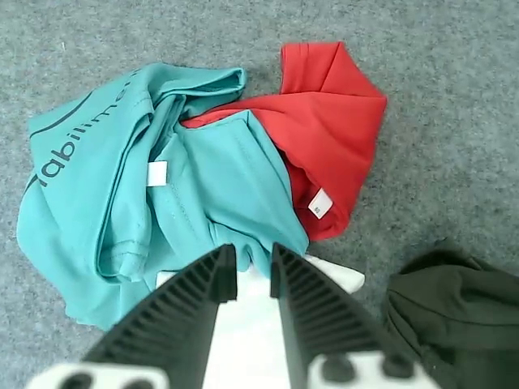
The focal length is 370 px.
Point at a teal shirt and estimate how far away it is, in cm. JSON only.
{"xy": [162, 186], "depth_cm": 18.0}
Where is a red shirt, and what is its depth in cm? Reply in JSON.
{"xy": [336, 113], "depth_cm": 19.6}
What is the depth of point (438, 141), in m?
0.248
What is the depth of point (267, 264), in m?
0.197
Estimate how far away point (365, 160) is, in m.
0.205
